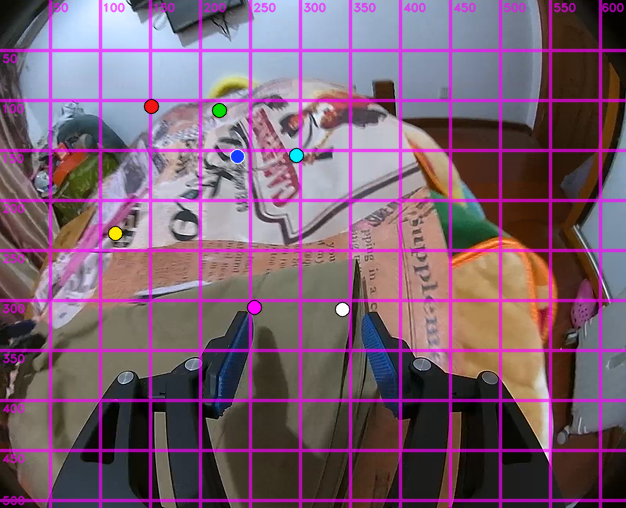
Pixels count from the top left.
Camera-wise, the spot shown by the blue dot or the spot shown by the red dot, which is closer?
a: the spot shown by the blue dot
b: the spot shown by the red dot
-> a
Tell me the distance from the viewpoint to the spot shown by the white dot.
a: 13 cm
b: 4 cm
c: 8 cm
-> a
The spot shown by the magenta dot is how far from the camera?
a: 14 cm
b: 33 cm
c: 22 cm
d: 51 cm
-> a
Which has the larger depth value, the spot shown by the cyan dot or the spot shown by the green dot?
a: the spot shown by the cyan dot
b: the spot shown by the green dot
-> b
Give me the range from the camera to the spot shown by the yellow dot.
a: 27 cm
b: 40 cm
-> a
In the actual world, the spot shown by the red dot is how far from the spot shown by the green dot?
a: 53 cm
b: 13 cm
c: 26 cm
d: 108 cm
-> d
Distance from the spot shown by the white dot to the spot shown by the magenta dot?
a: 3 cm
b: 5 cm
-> b
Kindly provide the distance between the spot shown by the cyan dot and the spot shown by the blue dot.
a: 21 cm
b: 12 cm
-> b
